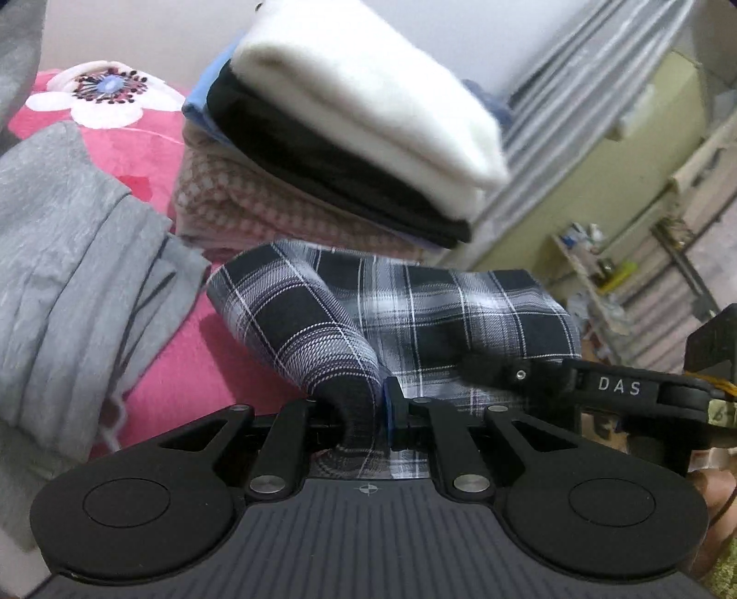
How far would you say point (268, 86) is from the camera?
0.552 feet

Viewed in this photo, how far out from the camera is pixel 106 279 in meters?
0.15

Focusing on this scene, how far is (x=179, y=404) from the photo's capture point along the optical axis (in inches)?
7.53

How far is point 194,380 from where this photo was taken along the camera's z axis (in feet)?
0.68

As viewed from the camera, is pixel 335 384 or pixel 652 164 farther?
pixel 652 164

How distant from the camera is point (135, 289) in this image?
0.538ft

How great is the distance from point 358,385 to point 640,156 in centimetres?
191.9

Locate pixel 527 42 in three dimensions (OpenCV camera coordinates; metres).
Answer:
(0.641, -1.070, 1.005)

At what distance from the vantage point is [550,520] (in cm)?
4.3

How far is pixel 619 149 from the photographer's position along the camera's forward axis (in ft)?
3.87

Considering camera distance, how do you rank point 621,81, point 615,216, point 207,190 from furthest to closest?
point 615,216 → point 621,81 → point 207,190

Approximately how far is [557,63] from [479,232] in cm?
84.0

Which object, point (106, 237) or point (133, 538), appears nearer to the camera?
point (133, 538)

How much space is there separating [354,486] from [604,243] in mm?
2291

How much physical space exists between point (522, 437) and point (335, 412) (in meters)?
0.06

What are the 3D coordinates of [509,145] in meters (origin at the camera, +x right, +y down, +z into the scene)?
(0.548, -0.623, 1.184)

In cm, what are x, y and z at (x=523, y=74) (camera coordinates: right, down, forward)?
(65.1, -97.7, 113.0)

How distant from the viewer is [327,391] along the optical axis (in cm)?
11.0

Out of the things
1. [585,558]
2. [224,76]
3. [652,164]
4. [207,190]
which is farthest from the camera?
[652,164]

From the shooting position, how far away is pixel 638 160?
124.3cm

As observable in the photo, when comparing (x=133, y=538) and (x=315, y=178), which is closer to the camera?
(x=133, y=538)

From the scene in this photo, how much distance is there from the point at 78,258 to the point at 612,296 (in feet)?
6.39

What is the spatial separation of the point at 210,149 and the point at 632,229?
235.6 cm
